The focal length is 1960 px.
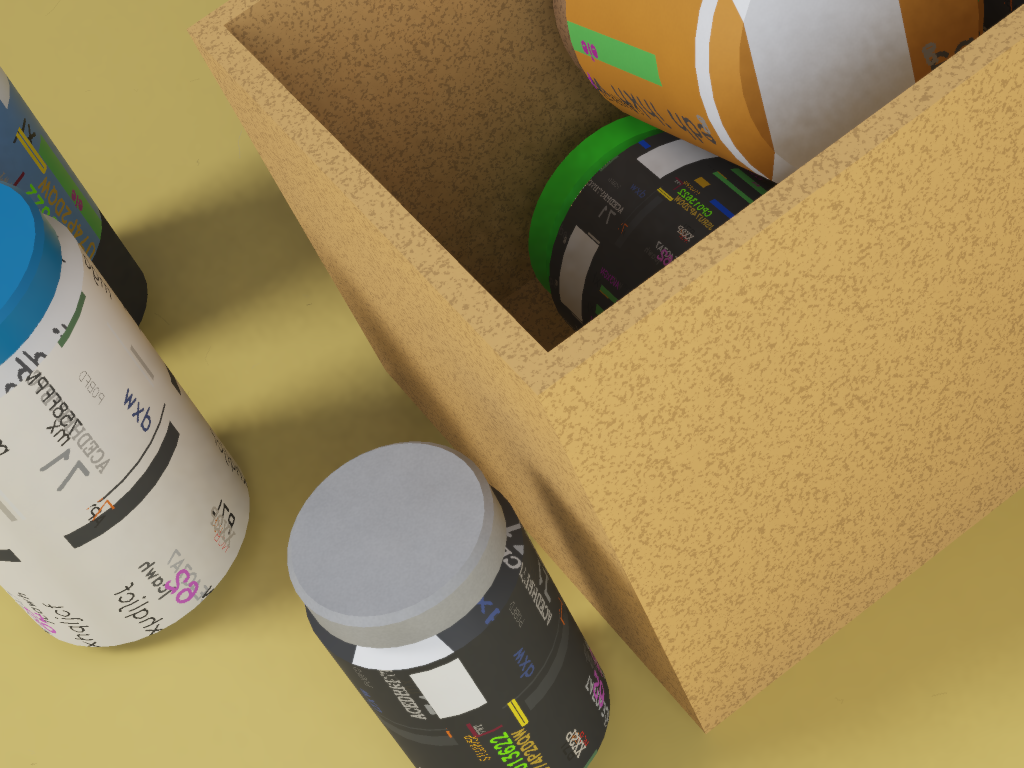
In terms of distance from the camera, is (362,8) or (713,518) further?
(362,8)

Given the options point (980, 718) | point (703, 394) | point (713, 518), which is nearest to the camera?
point (703, 394)

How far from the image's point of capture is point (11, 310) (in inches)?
22.38

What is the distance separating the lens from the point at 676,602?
0.538m

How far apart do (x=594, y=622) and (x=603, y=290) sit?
0.105 m

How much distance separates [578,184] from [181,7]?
33.0 centimetres

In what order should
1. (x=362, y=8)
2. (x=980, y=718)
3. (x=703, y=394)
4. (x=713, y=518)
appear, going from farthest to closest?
(x=362, y=8) > (x=980, y=718) > (x=713, y=518) > (x=703, y=394)

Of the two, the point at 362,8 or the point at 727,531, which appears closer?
the point at 727,531

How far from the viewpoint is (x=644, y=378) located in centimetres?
47.7

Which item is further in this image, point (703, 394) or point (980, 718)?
point (980, 718)

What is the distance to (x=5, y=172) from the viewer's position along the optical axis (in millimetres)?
696

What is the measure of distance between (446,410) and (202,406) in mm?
139

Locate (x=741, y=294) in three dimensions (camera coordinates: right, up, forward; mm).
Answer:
(56, 22, 478)

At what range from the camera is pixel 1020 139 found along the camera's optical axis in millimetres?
503

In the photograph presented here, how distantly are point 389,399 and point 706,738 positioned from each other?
18.8 cm

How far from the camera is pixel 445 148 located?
660 mm

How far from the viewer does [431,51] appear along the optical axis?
63.3 cm

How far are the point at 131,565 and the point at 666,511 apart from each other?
0.211 m

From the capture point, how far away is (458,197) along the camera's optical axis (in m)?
0.675

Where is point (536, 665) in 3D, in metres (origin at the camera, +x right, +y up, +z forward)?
(0.007, -0.078, 0.543)

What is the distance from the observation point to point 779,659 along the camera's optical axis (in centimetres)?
58.4

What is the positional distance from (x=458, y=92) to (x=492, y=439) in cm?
13.3

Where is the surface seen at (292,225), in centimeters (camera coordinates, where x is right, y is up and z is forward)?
(-8.7, 6.3, 78.0)
